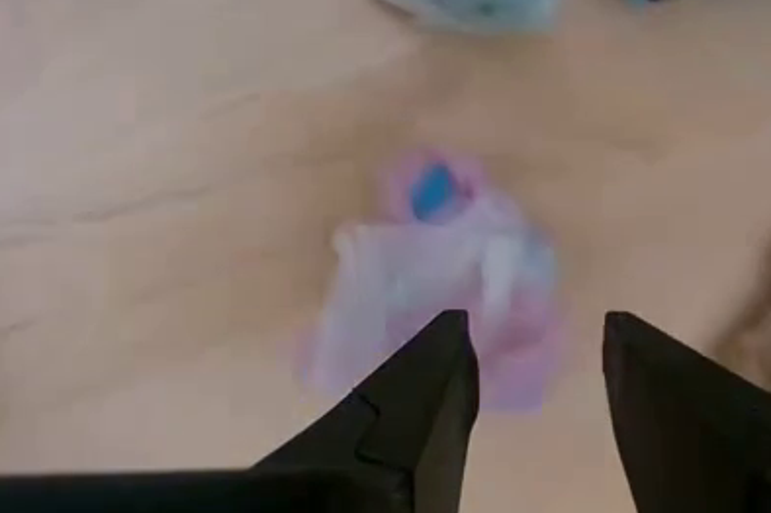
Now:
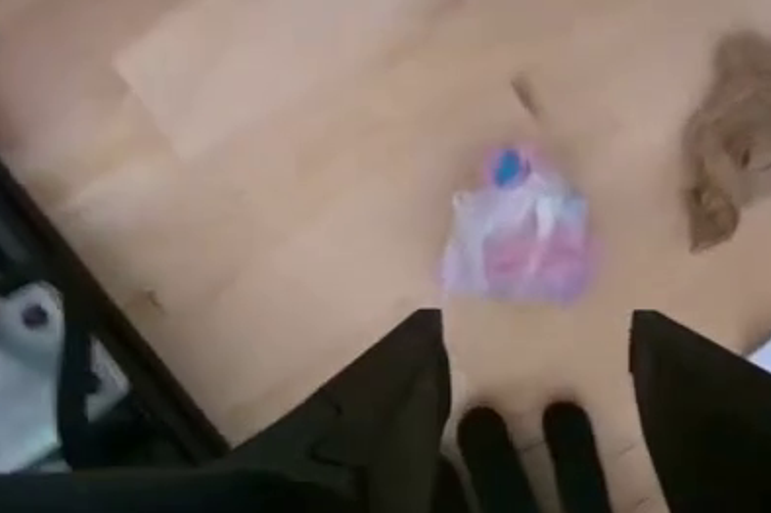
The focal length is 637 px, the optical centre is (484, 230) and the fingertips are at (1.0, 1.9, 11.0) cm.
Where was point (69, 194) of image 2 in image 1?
out of view
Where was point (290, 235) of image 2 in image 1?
[75, 406]
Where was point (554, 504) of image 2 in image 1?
out of view
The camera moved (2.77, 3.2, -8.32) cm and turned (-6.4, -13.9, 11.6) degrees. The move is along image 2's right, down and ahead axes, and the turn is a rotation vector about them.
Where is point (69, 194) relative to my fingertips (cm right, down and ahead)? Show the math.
In image 1: out of view, so can't triangulate
Estimated depth ≈ 24.0 cm
Right of the camera ≈ -15.8 cm
Down from the camera ≈ -1.4 cm
Offset = (right, down, depth) - fingertips = (-15.8, -1.4, 24.0) - (1.0, 1.9, 11.0) = (-16.8, -3.3, 13.0) cm
Between the fingers? no
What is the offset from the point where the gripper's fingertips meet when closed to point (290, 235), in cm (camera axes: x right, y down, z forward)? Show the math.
In image 1: (75, 406)
Lens distortion: small
With the camera's turn undone = (75, 406) rotated by (6.4, 13.9, -11.6) degrees = (304, 371)
Disparity in y = 371 - 235 = 136 px
Pixels from centre = 371 - 230 = 141 px
Depth = (focal length × move down - pixels from centre × move ahead) / disparity = (637 × 3.2 - 141 × (-8.32)) / 136 = (2038.4 - (-1173.12)) / 136 = 3211.52 / 136 = 23.6 cm
Right of the camera = (x - centre x) × depth / focal length = (290 - 484) × 23.6 / 637 = -7.2 cm
Down from the camera = (y - centre y) × depth / focal length = (235 - 230) × 23.6 / 637 = 0.2 cm
Offset = (right, down, depth) - fingertips = (-7.2, 0.2, 23.6) - (1.0, 1.9, 11.0) = (-8.2, -1.7, 12.6) cm
Between the fingers? no
